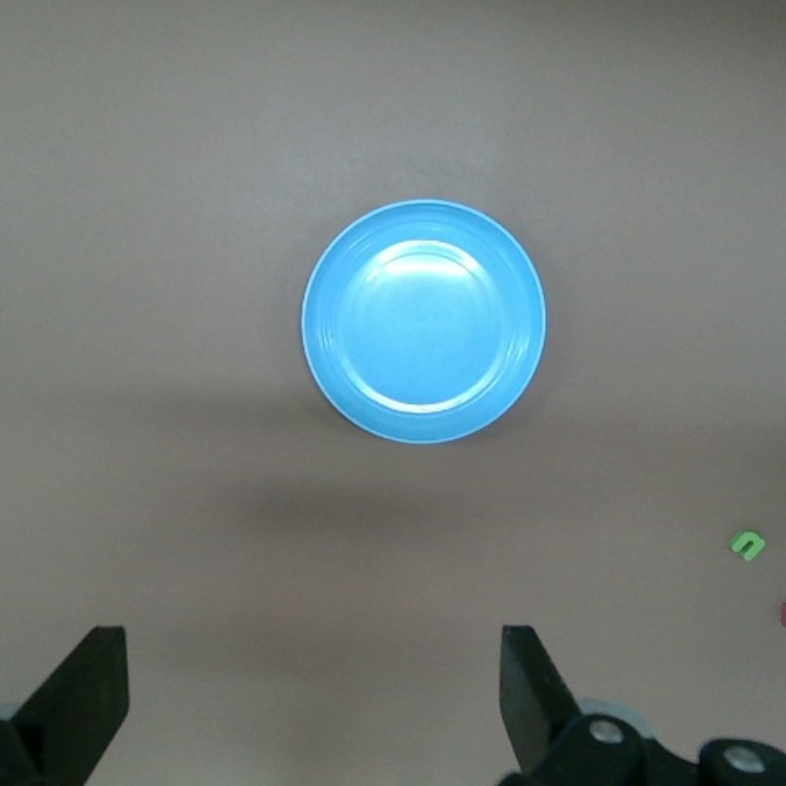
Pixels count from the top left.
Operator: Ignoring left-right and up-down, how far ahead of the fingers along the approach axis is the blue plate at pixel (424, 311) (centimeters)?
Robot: approx. 37.9 centimeters
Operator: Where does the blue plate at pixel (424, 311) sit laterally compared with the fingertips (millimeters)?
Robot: right: 68 millimeters
